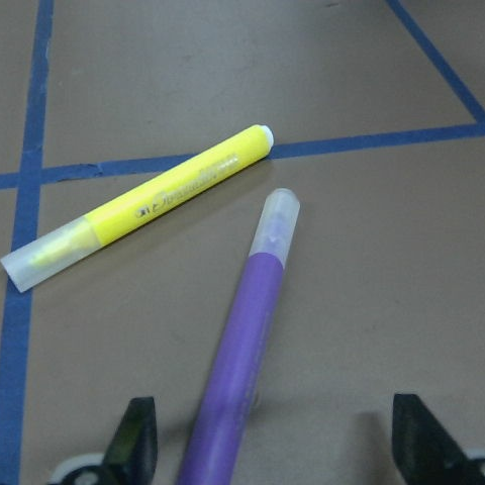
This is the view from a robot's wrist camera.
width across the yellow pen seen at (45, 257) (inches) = 0.6
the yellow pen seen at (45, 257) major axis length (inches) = 5.1
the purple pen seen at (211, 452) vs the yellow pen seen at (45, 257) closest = purple pen
